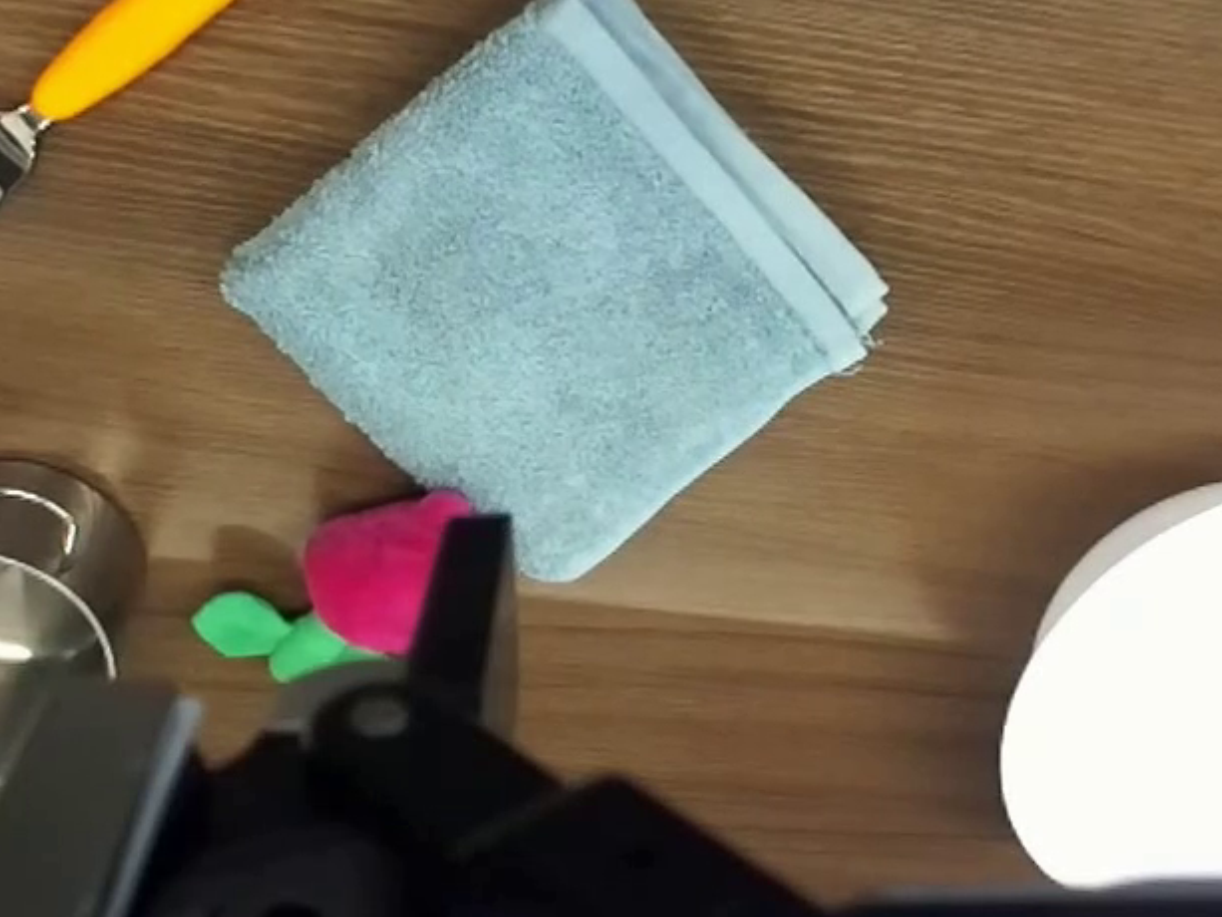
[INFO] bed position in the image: no bed in this image
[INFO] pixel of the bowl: column 1163, row 728
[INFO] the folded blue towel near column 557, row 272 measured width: 6.7 inches
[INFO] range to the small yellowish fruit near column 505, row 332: not in the image
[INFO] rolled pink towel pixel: can't see any rolled pink towel
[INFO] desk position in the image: column 1185, row 192
